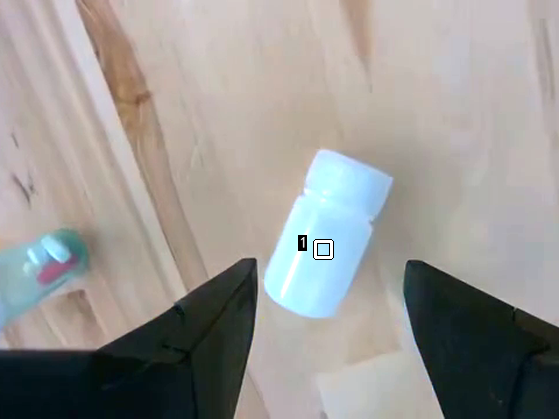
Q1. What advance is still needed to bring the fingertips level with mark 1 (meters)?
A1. approx. 0.036 metres

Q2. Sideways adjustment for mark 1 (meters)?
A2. left by 0.003 metres

